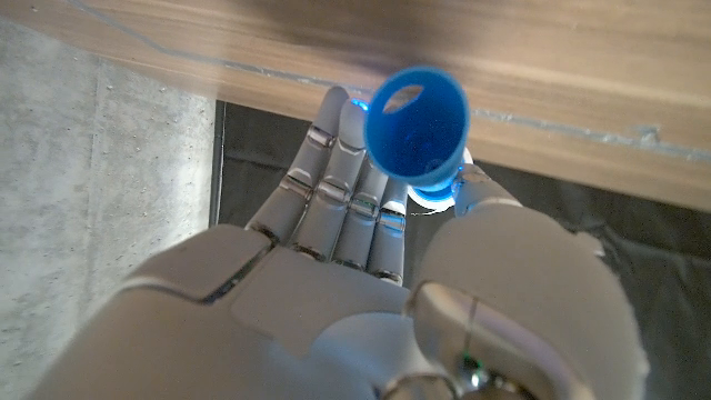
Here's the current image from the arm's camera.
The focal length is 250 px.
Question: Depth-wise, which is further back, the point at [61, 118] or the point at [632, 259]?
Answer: the point at [632, 259]

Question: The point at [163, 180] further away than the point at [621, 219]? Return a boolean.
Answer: true

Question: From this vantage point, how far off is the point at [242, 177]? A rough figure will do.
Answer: around 0.53 m

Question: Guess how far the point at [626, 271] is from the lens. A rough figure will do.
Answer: around 0.40 m

